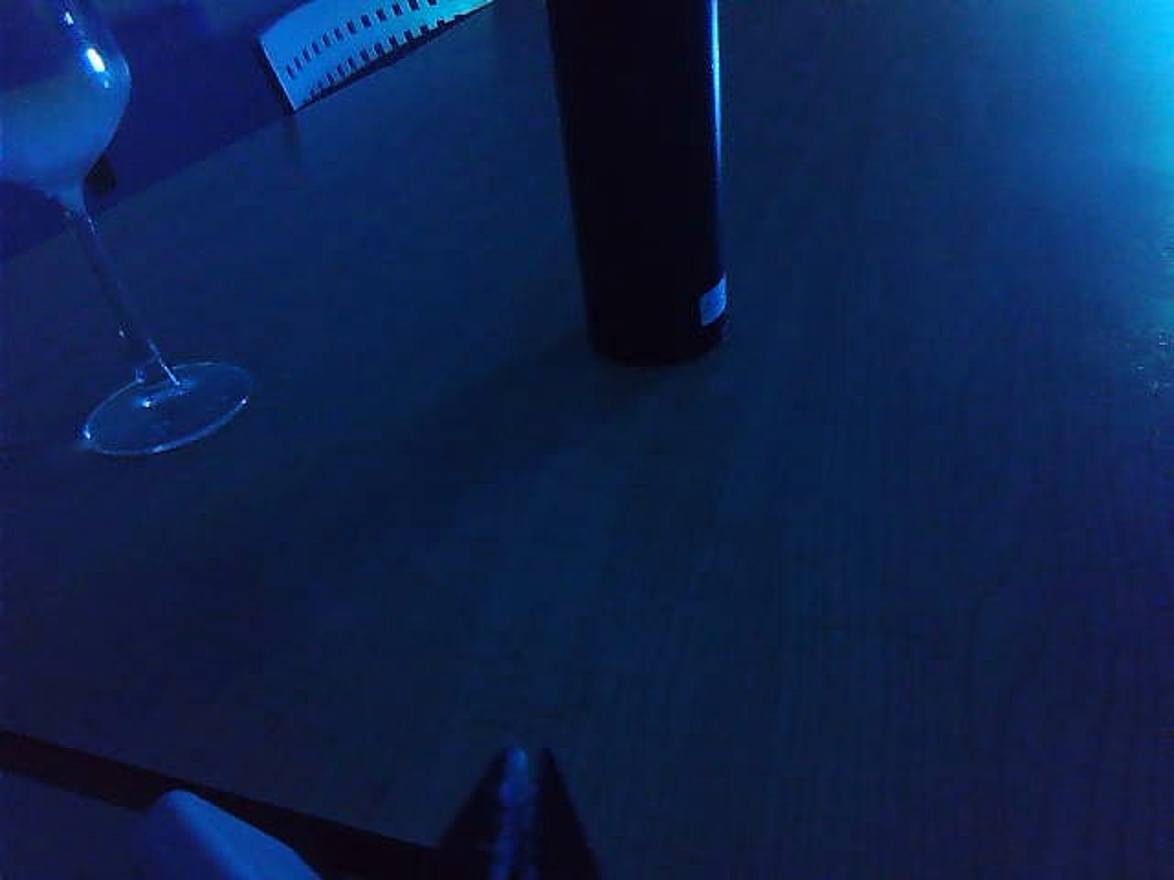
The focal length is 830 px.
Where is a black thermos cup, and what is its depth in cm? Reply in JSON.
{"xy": [637, 90], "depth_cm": 31.2}
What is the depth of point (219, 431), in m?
0.383
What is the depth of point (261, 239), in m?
0.571
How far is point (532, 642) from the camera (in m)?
0.261
